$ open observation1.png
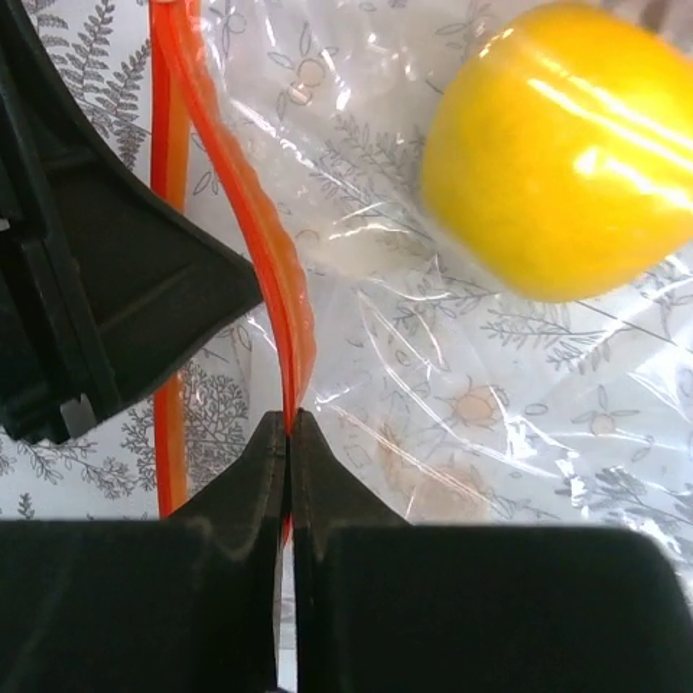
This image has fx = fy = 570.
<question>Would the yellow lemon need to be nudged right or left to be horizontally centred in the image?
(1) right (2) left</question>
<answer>(2)</answer>
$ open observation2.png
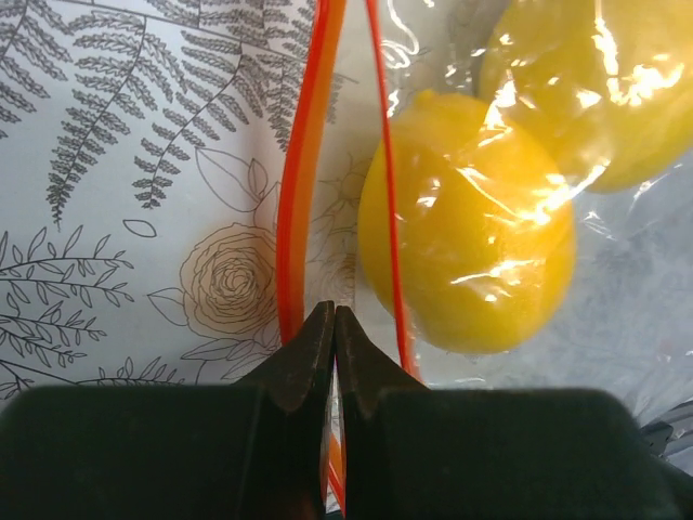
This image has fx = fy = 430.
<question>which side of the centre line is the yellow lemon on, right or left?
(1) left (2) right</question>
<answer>(2)</answer>
